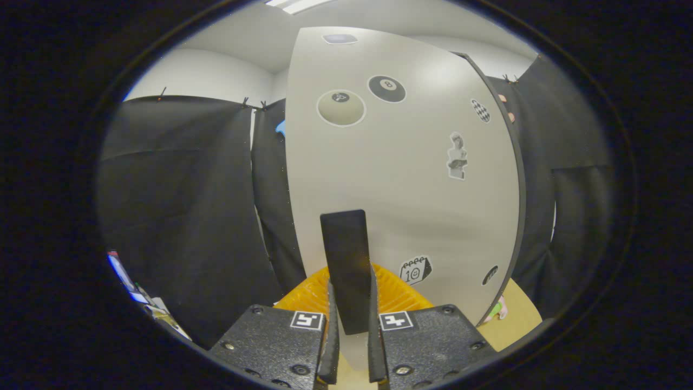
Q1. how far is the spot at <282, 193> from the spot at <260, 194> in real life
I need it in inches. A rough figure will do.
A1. About 6 in

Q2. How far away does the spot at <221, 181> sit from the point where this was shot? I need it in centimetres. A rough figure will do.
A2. About 76 cm

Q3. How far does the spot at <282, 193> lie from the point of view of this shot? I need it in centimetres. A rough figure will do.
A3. About 93 cm

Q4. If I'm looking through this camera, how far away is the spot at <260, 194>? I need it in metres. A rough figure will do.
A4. About 0.94 m

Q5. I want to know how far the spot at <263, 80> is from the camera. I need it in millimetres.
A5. About 1102 mm

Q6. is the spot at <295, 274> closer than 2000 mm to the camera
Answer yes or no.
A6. Yes

